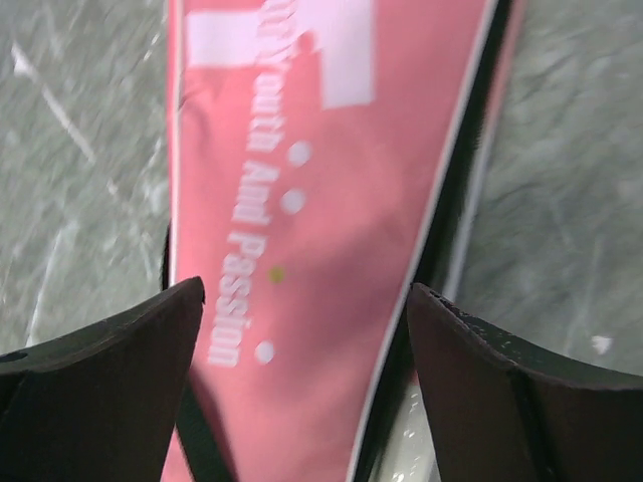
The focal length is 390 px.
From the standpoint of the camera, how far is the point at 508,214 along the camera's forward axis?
0.208 meters

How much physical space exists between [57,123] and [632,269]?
34.5 cm

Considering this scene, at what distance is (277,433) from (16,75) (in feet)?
0.910

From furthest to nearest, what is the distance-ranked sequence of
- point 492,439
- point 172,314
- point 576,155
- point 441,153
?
point 576,155 > point 441,153 > point 172,314 > point 492,439

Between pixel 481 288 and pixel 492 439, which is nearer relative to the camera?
pixel 492 439

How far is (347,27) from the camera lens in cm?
18.4

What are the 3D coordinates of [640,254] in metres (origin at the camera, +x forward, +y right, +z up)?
(0.198, 0.163, -0.006)

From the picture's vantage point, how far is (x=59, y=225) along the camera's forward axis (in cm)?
25.2

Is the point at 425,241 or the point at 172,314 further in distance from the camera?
the point at 425,241

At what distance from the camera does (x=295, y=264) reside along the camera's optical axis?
7.72 inches

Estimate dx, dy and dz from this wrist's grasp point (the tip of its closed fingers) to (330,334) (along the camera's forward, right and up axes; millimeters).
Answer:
(39, 11, -26)

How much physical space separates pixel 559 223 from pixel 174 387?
197mm

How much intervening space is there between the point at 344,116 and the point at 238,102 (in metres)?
0.058

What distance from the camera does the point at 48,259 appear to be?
0.254 meters

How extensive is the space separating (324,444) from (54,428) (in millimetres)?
141

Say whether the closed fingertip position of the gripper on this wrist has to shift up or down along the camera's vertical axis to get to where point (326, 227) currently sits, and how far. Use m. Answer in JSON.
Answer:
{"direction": "up", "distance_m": 0.026}

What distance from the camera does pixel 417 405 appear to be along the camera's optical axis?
196 millimetres

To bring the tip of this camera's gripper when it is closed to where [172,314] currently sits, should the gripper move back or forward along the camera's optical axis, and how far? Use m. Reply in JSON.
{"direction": "back", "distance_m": 0.031}

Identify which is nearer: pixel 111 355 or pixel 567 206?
pixel 111 355

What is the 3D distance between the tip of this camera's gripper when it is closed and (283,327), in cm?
5.3

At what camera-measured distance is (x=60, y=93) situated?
25.0 centimetres

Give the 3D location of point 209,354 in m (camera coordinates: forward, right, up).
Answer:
(0.197, -0.056, -0.056)

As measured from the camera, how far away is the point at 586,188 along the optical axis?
7.92 inches

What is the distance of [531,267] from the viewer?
20.6 cm

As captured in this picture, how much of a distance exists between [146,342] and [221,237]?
0.336 ft

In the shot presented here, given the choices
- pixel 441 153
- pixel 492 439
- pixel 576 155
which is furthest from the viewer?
pixel 576 155

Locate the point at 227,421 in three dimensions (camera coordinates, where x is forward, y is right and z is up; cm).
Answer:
(19.4, -4.6, -8.8)
